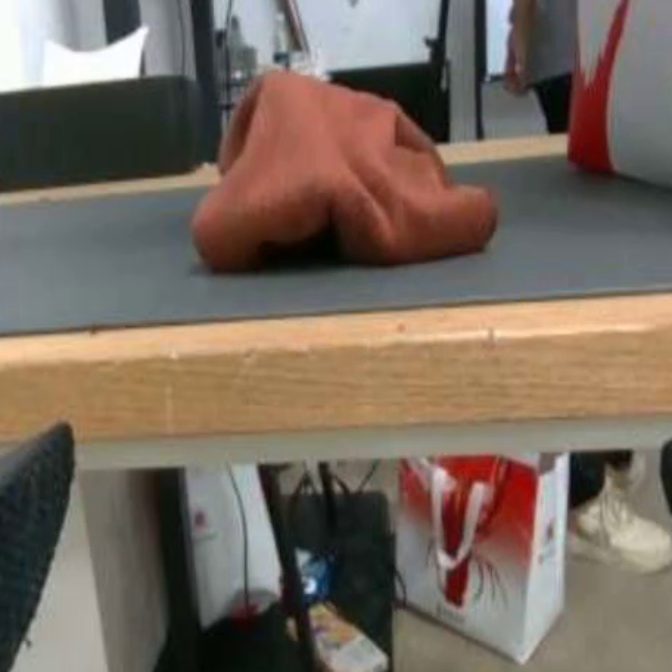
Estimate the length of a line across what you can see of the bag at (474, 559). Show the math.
Actual size ≈ 32.8 cm
Edge pixels: (397, 559), (563, 559)
Size in the image = 563 − 397 = 166 px
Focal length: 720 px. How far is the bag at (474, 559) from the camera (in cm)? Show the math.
Depth = focal length × actual size ÷ size in the image = 720 × 32.8 ÷ 166 = 142.3 cm
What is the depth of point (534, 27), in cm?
125.2
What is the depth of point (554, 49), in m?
1.222
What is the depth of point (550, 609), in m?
1.428
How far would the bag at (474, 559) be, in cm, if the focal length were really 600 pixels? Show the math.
Depth = focal length × actual size ÷ size in the image = 600 × 32.8 ÷ 166 = 118.6 cm
